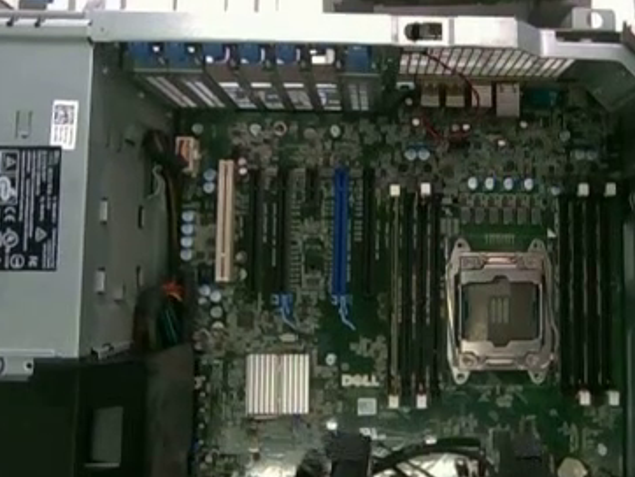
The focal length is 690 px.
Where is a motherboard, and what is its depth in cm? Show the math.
Pixel: (404, 267)
Edge pixels: (191, 301), (619, 293)
Apparent size = sqrt((619 - 191)^2 + (301 - 293)^2) = 428 px
Physical size ≈ 30.9 cm
Depth = focal length * physical size / apparent size = 690 * 30.9 / 428 = 49.8 cm
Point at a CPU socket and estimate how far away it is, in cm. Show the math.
Pixel: (500, 293)
Edge pixels: (499, 254), (502, 371)
Apparent size = sqrt((502 - 499)^2 + (371 - 254)^2) = 117 px
Physical size ≈ 8.4 cm
Depth = focal length * physical size / apparent size = 690 * 8.4 / 117 = 49.5 cm
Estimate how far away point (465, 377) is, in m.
0.496
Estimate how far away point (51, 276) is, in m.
0.350
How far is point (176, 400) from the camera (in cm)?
43.1
